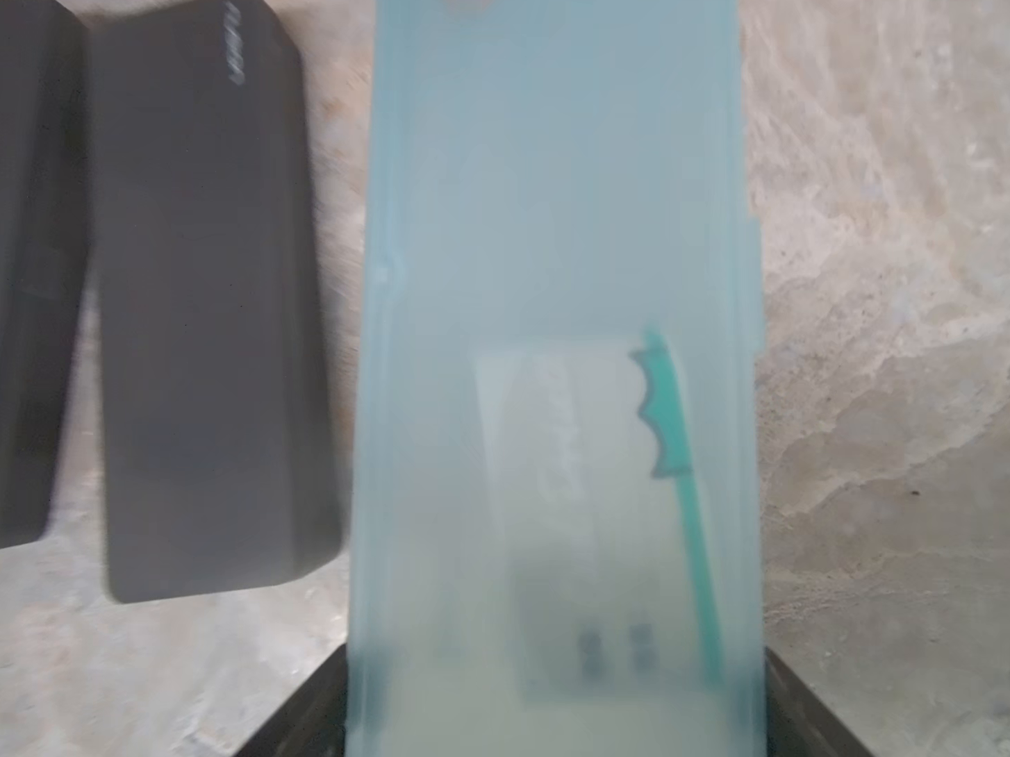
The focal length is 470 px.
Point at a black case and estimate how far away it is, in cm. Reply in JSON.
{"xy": [217, 401], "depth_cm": 15.9}
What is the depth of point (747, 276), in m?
0.164
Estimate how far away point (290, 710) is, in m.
0.072
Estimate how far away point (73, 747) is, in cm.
17.7
